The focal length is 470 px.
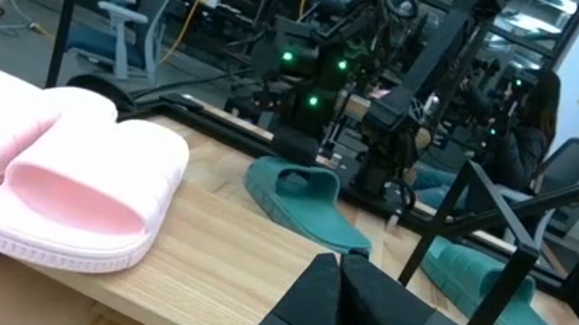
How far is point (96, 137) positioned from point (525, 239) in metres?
0.284

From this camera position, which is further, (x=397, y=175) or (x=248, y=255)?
(x=397, y=175)

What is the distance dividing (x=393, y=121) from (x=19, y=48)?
3.340 m

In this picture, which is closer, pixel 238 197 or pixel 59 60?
pixel 59 60

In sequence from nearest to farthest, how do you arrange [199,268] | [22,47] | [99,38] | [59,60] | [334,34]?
[199,268] < [59,60] < [334,34] < [99,38] < [22,47]

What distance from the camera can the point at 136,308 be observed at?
0.934 ft

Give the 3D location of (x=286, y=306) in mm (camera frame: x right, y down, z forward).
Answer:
(0, 23, 75)

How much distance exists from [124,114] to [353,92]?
1.067 feet

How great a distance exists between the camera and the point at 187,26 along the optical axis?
3.511 meters

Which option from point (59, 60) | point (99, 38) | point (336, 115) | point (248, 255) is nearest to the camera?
point (248, 255)

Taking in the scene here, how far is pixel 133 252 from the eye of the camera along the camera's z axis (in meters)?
0.299

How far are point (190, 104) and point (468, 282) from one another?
547 mm

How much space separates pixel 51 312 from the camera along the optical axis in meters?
0.306

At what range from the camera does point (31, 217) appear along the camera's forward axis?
0.278 m

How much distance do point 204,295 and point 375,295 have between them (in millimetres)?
256

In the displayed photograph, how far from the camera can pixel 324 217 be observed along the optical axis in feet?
1.908

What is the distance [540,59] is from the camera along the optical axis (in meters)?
3.770

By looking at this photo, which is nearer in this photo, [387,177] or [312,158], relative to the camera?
[312,158]

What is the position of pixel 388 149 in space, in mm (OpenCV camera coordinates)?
(155, -20, 740)

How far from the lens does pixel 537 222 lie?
72.0 centimetres

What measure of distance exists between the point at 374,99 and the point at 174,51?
3.080 m

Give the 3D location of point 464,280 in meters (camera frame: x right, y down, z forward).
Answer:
(0.212, 0.144, 0.563)

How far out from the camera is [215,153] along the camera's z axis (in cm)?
72.6
